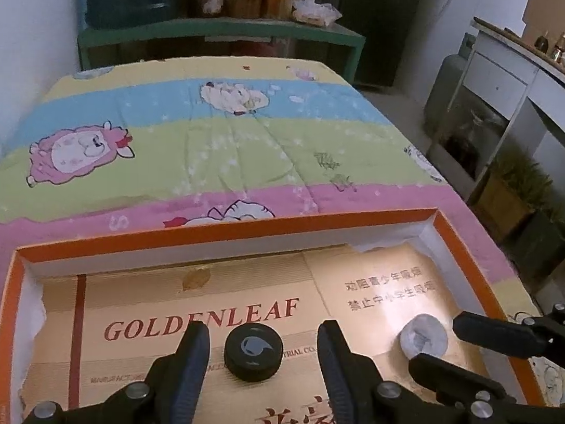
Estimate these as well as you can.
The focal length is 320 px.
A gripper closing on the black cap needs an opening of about 2.9 cm.
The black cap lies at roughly 15.0 cm from the camera.
